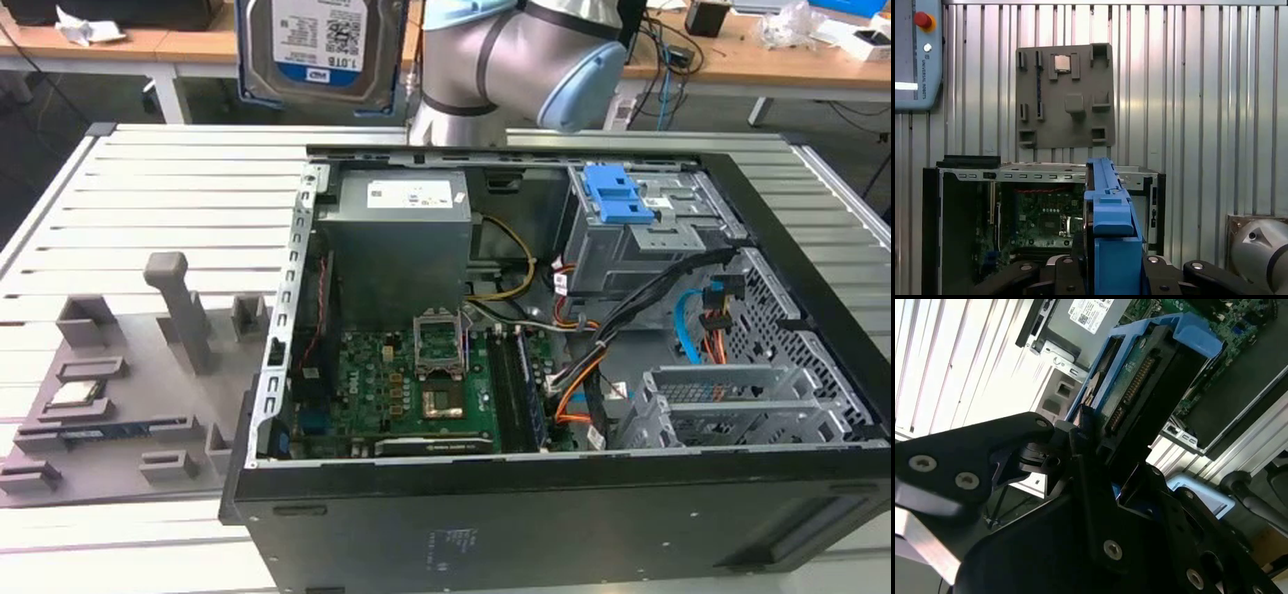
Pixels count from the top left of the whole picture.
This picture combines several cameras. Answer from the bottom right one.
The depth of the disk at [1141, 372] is 11.1 centimeters.
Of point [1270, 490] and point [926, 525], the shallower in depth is point [926, 525].
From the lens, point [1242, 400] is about 38.3 centimeters away.
